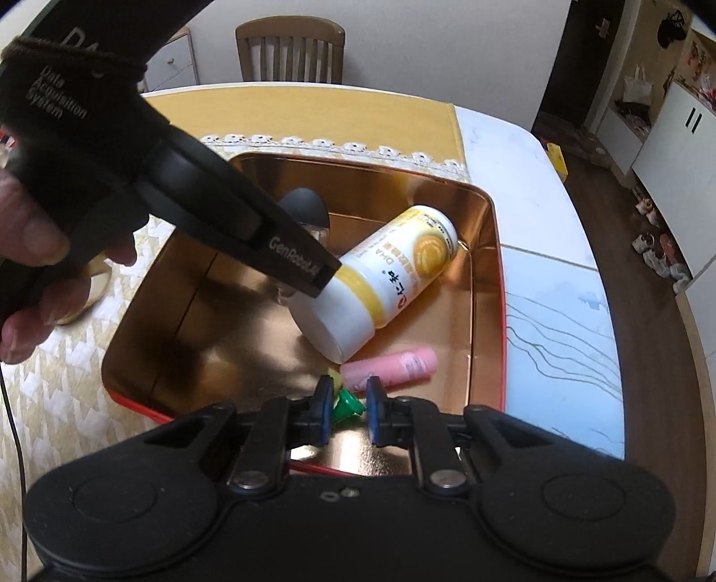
Determine the additional camera distance of the wooden chair at 291,49 over the white table at 560,314. (Unit: inches) Answer in JSON. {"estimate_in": 24.4}
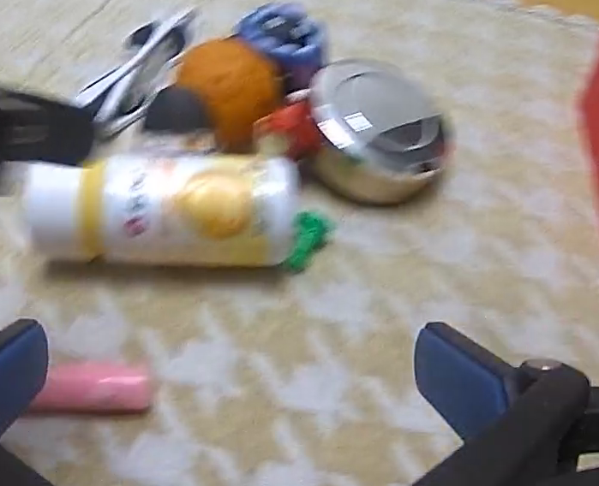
Determine the additional camera distance of the pink tube at 93,388 over the surface at 7,480. (Unit: inches) Answer in JSON. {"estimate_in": 6.0}
